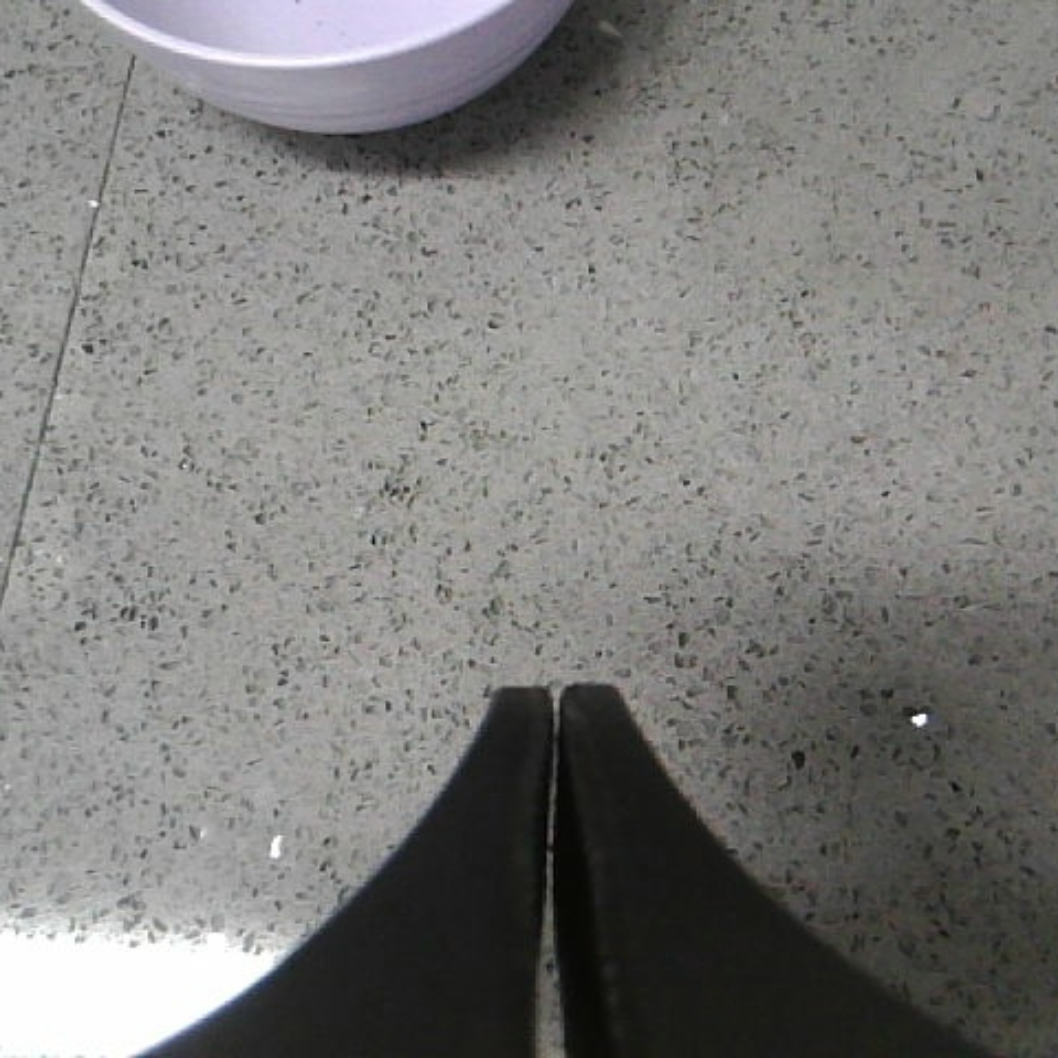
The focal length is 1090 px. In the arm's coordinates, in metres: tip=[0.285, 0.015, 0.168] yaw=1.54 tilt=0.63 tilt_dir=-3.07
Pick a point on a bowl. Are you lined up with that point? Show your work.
Bowl: pixel (292, 65)
Going straight down, the gripper lands at: (587, 774)
Error right in the image ≈ -0.057 m
Error up in the image ≈ 0.133 m
Image right, in the arm's axes = (cos(yaw), sin(yaw)) = (cos(1.54), sin(1.54)) = (0.031, 1.000)
Image up, in the arm's axes = (-sin(yaw), cos(yaw)) = (-1.000, 0.031)
Move = error right * image right + error up * image up = -0.057 * (0.031, 1.000) + 0.133 * (-1.000, 0.031) = (-0.135, -0.053) m
Goal = tip + move = (0.285, 0.015) + (-0.135, -0.053) = (0.150, -0.038) m
Length of the move = sqrt((-0.135)^2 + (-0.053)^2) = 0.145 m
Lined up (within 0.02 m)? 0.145 >= 0.02, so no
